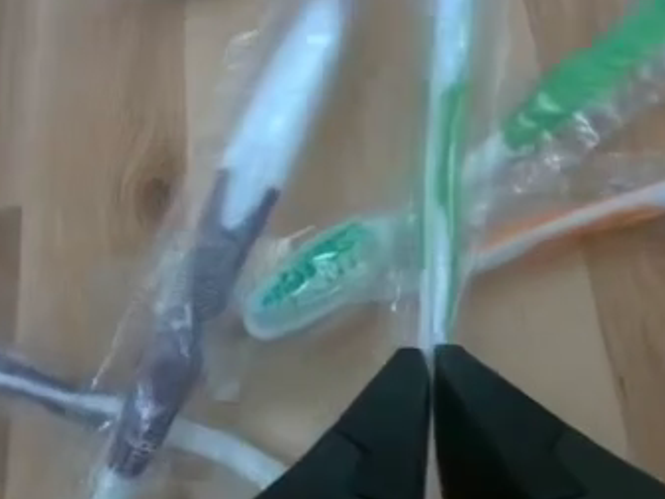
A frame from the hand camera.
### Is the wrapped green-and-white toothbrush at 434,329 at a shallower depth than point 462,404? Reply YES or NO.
NO

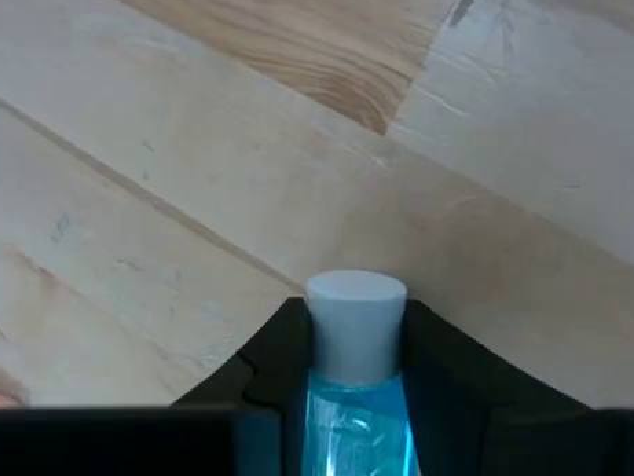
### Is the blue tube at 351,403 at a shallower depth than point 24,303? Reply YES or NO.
YES

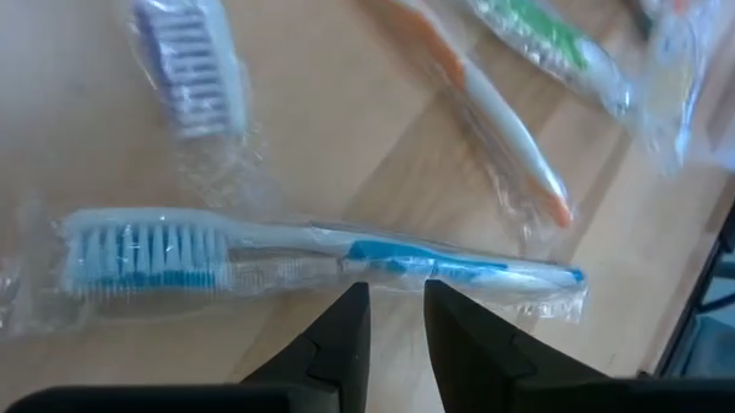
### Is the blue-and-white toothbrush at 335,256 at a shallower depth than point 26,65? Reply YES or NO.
NO

